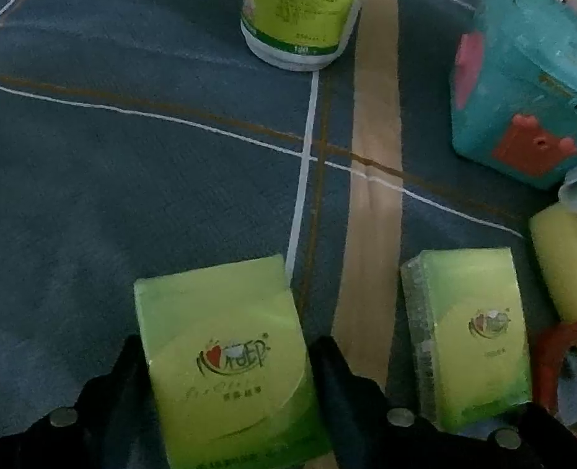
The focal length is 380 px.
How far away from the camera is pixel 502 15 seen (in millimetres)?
124

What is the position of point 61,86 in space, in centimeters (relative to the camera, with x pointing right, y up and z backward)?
(-11.0, 7.6, -15.6)

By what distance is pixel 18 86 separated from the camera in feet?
0.50

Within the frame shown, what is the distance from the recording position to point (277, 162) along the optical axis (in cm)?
16.0

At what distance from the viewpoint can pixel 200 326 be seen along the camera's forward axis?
10.4 cm

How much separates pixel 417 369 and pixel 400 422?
0.192ft

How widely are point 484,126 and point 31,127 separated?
0.21 meters

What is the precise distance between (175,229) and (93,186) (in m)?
0.04

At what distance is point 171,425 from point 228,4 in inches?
8.69

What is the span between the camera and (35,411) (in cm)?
10.1

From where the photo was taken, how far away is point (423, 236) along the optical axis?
0.16m

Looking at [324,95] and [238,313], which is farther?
[324,95]

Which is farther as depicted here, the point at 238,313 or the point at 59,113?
the point at 59,113

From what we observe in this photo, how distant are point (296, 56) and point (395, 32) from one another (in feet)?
0.29

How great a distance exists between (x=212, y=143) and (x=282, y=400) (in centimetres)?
10.8

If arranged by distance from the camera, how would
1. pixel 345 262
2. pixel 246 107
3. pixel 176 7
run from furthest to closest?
pixel 176 7 > pixel 246 107 > pixel 345 262

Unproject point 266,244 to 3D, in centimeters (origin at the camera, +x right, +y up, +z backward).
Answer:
(-0.8, -0.4, -14.4)

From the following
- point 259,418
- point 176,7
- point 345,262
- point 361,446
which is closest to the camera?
point 361,446

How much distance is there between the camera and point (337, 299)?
14.0 centimetres

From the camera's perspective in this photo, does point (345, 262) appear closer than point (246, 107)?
Yes

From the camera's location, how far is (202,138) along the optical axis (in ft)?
0.52

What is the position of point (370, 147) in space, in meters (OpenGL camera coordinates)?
(0.039, 0.040, -0.172)

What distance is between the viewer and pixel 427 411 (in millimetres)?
123
